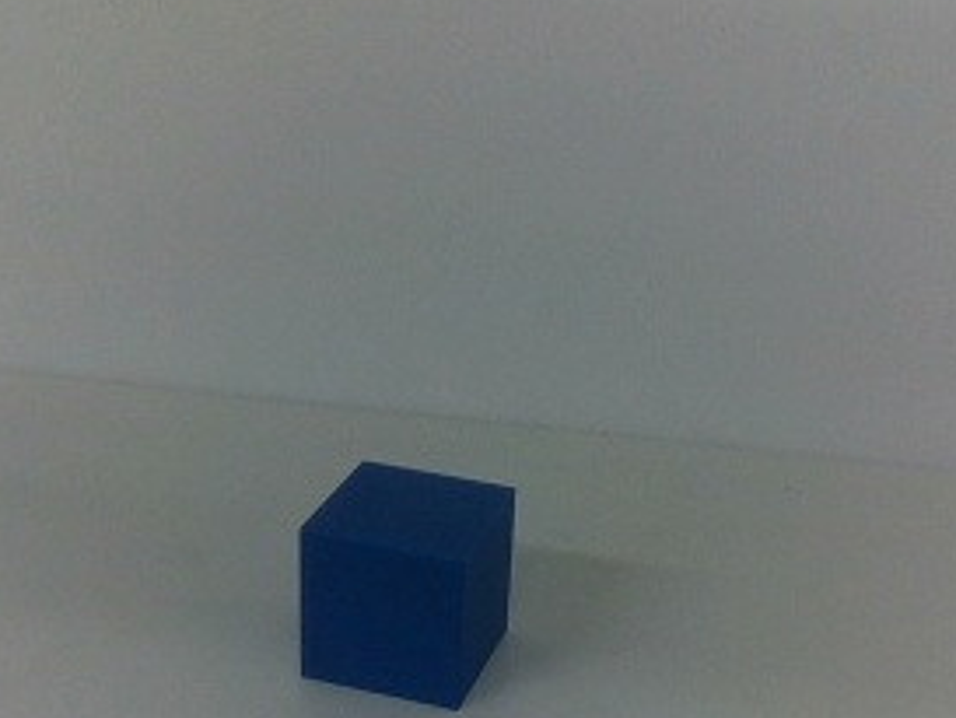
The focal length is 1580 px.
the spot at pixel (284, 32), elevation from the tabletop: 0.15 m
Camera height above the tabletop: 0.26 m
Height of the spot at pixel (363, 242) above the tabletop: 0.07 m
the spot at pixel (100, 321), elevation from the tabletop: 0.03 m
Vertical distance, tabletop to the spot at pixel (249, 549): 0.00 m
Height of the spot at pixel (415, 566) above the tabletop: 0.05 m
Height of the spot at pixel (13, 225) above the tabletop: 0.07 m
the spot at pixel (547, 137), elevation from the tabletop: 0.12 m
